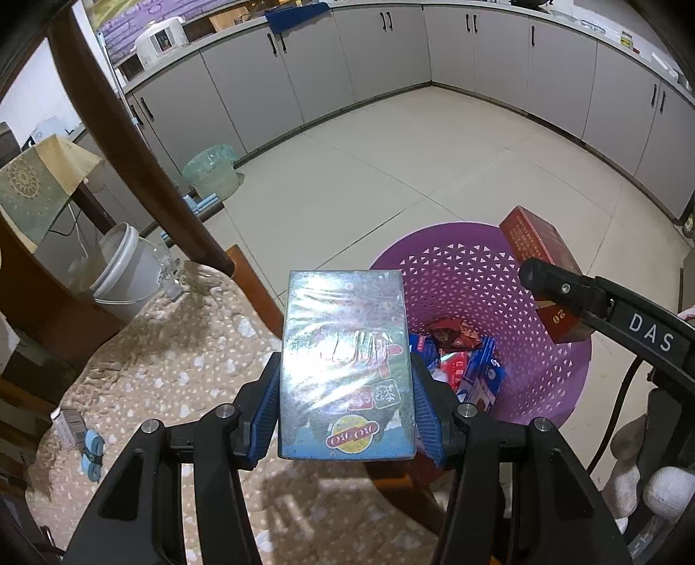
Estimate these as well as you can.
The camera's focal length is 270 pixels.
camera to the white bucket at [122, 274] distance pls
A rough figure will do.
around 574mm
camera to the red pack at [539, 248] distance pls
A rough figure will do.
around 127mm
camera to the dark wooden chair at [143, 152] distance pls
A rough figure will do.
around 132mm
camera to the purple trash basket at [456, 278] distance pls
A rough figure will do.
around 295mm
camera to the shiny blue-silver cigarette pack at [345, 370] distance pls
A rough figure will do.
around 102mm
